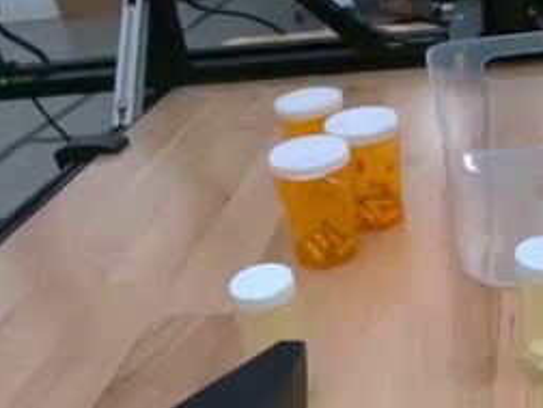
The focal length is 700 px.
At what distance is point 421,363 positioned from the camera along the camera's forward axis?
301 mm

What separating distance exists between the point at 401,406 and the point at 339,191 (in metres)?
0.134

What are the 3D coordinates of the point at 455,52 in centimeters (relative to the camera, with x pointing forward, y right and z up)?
(43.6, 11.7, 9.6)

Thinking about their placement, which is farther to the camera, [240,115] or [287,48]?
[287,48]

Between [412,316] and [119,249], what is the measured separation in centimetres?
19.4

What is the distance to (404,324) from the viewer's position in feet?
1.080

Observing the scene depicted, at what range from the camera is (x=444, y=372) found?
0.964 feet

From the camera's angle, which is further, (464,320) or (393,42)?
(393,42)

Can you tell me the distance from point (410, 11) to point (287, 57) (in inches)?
6.49

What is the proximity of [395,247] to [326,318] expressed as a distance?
0.242 ft

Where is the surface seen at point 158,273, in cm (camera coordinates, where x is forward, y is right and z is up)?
(41.2, -6.1, -3.9)

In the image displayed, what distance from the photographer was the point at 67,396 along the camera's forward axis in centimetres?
32.7

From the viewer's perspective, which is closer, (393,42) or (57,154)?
(57,154)

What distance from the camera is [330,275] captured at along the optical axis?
38.2cm

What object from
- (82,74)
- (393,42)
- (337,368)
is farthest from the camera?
(82,74)

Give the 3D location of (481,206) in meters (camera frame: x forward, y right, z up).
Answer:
(0.317, 0.098, -0.001)

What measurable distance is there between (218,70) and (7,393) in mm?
473

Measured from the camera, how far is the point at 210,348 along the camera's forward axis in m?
0.339

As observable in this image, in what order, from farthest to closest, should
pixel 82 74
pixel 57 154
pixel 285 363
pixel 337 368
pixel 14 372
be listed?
pixel 82 74 > pixel 57 154 > pixel 14 372 > pixel 337 368 > pixel 285 363

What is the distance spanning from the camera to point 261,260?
15.99 inches

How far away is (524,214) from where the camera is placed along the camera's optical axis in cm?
31.3

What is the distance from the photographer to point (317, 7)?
2.290ft

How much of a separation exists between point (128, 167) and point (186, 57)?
217 millimetres
